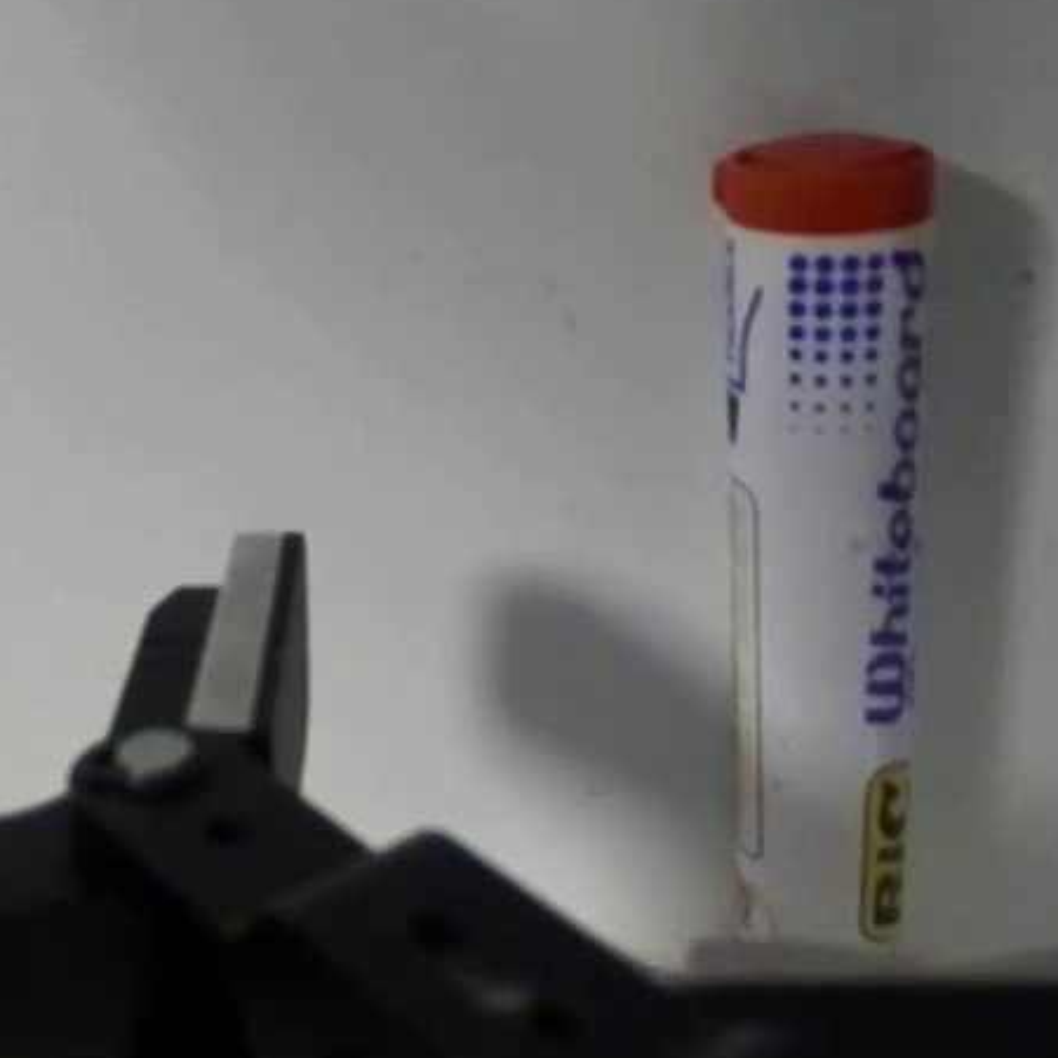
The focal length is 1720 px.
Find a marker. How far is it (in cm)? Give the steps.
Pixel: (826, 193)
Edge pixels: (730, 537), (918, 537)
Span in the image = 918 - 730 = 188 px
Real span: about 2.0 cm
Distance from the camera = focal length * real span / span in the image = 1720 * 2.0 / 188 = 18.3 cm
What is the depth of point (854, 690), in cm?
19.2
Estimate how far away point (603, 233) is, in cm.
18.3
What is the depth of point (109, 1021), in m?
0.117
